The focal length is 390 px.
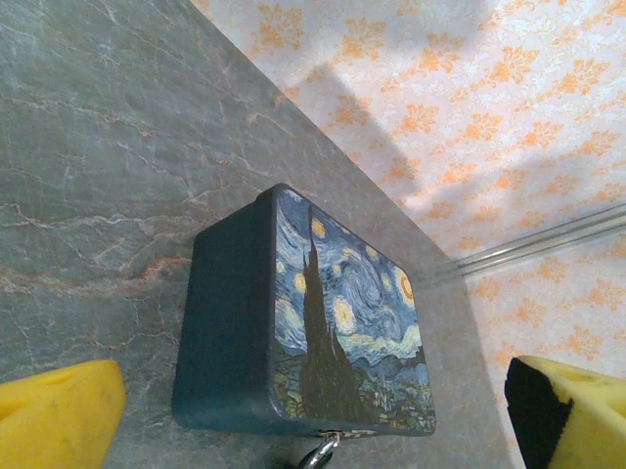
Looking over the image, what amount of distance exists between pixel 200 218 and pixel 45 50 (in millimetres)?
131

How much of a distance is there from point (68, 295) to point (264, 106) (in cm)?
27.8

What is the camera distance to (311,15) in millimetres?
404

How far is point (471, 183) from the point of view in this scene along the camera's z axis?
0.636 metres

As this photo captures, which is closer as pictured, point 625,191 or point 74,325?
point 74,325

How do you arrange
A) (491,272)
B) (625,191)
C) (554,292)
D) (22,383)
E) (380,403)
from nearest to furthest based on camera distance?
(22,383)
(380,403)
(625,191)
(554,292)
(491,272)

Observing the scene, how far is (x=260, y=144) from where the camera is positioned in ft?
1.200

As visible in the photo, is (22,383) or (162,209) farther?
(162,209)

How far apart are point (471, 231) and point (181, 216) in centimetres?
64.1

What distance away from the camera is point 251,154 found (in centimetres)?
34.7

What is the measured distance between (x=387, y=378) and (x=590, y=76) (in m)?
0.478

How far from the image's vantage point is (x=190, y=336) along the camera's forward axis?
0.706ft

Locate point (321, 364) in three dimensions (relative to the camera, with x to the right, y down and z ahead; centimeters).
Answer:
(0.7, 6.5, 19.3)

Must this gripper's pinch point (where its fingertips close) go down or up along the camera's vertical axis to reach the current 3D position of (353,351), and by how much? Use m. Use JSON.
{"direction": "down", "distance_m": 0.032}

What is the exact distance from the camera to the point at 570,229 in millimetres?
723

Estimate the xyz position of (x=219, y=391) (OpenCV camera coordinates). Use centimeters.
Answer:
(-4.1, 7.3, 17.9)

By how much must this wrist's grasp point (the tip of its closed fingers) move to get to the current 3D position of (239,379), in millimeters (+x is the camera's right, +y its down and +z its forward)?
(-32, 30, 79)

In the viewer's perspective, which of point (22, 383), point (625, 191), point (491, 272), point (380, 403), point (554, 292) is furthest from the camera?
point (491, 272)

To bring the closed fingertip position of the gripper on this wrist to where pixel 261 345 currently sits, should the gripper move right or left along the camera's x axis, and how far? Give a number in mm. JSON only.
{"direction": "left", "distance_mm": 22}

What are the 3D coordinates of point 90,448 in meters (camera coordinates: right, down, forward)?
(-0.048, 0.047, 0.083)

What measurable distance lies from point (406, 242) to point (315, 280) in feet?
1.318

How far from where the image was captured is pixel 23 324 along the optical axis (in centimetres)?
16.4

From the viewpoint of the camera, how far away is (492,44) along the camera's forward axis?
0.438 m

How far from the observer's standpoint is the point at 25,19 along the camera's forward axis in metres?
0.218

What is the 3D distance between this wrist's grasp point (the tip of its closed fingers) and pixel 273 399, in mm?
77

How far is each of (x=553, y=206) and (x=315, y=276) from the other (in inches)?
25.63
